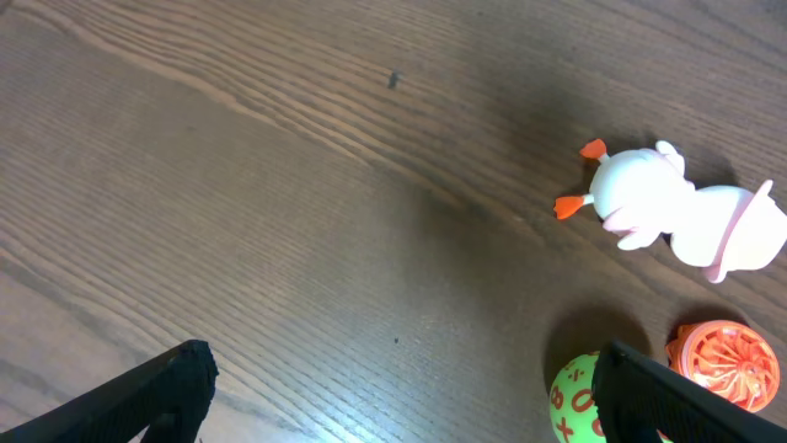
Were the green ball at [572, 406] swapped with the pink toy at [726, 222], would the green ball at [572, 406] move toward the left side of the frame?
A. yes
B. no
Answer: B.
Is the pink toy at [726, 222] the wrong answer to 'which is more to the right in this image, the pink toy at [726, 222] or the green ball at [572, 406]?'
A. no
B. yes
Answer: A.
